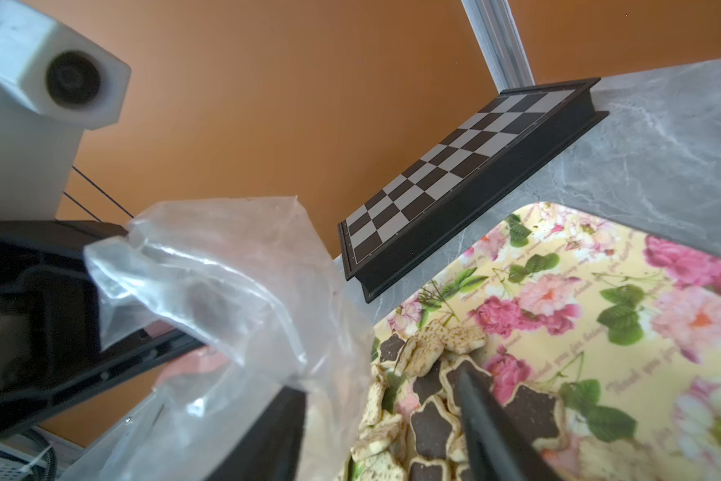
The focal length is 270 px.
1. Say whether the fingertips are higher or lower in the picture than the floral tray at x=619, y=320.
Lower.
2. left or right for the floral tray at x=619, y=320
Right.
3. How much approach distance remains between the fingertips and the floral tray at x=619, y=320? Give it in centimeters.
4.9 centimeters.
